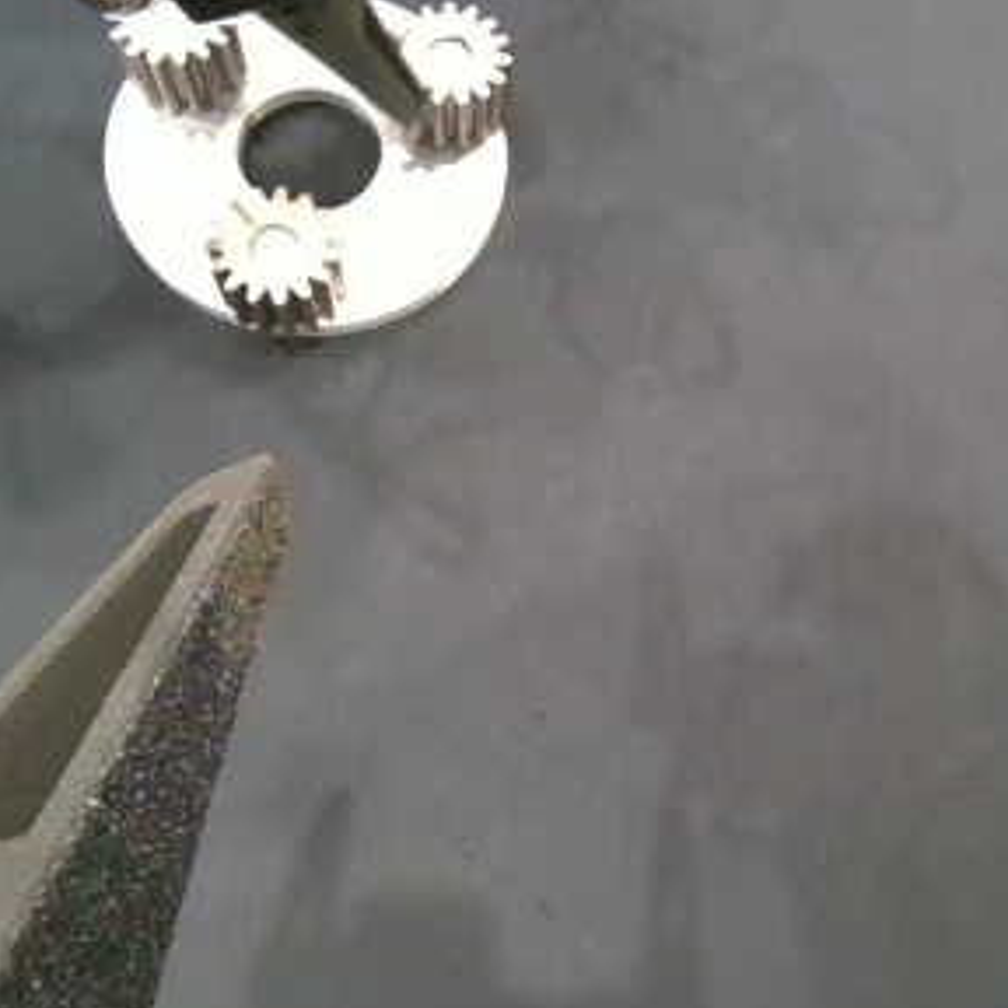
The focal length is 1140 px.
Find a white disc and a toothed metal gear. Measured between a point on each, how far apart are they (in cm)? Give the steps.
White disc: at (418, 215), depth ≈ 39.7 cm
Toothed metal gear: at (176, 54), depth ≈ 37.5 cm
Offset across the image ≈ 9.0 cm
Depth offset = 39.7 - 37.5 = 2.2 cm
Distance = √(offset across the image² + depth offset²) = √(9.0² + 2.2²) = 9.3 cm
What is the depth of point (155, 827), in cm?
8.9
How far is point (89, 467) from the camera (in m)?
0.366
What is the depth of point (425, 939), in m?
0.341
